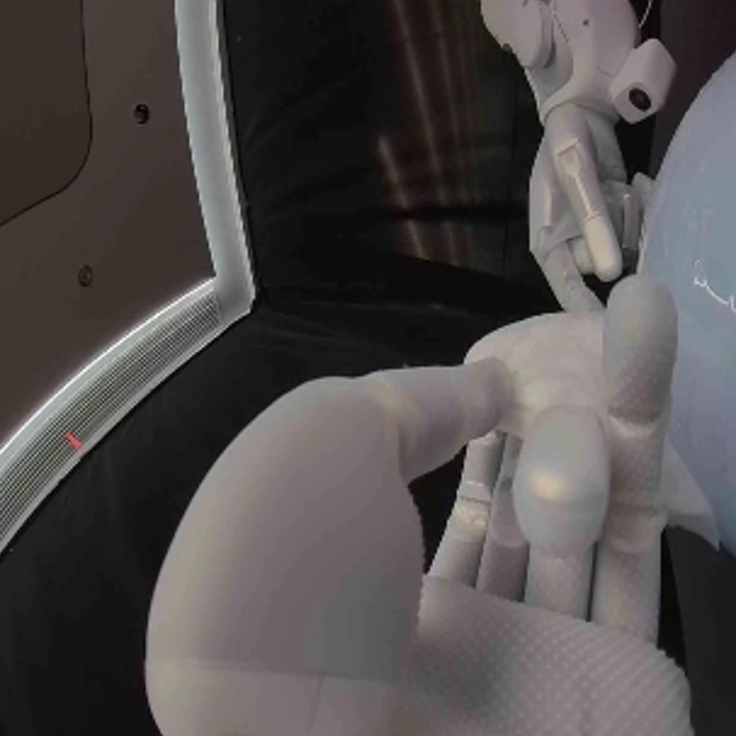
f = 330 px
**Question:** What's the camera depth reading for pixel x=523, y=120? No need to be exact.
**Answer:** Estimated at 0.83 meters.

**Question:** Next, the distance between pixel x=219, y=406 and pixel x=154, y=353. No need to be exact.
**Answer:** Close to 0.46 meters.

**Question:** From this vantage point, how far off is pixel x=129, y=552? No need to be exact.
**Answer:** Estimated at 0.74 meters.

**Question:** What depth does the camera see pixel x=360, y=95 at? No need to be exact.
**Answer:** Looks like 1.03 meters.

